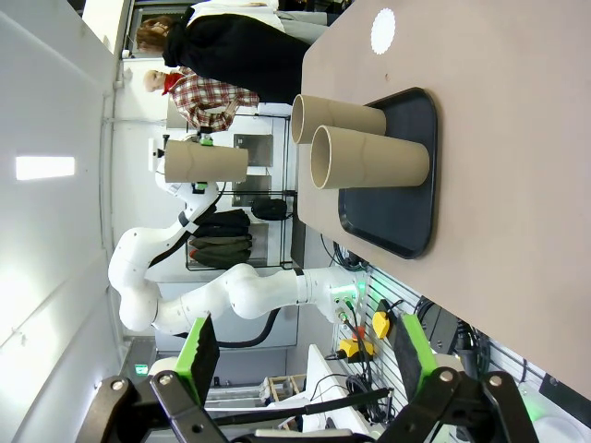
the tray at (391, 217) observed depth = 56.4 centimetres
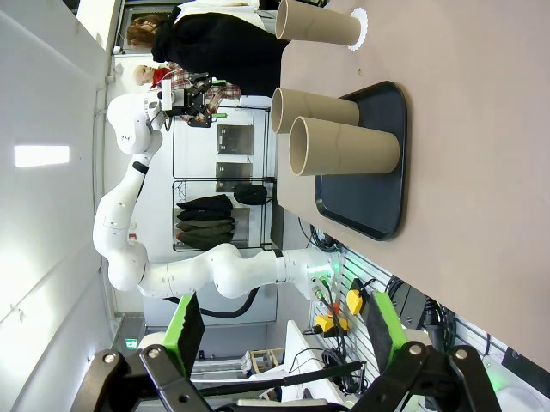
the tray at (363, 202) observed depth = 56.4 centimetres
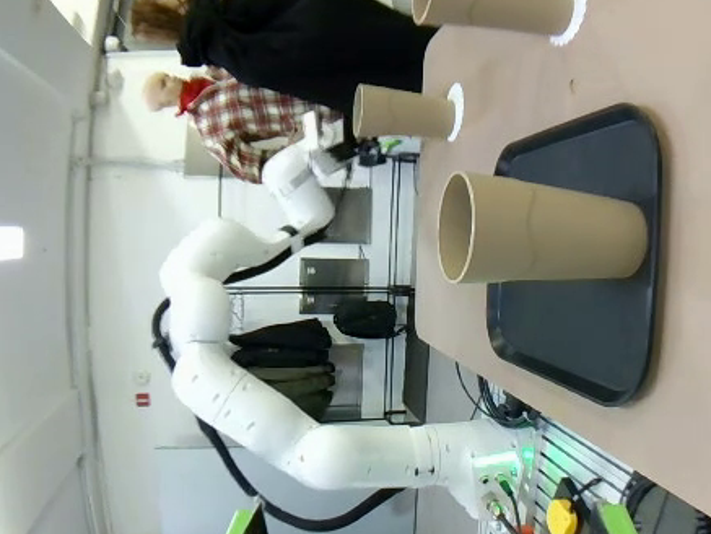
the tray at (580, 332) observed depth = 56.3 centimetres
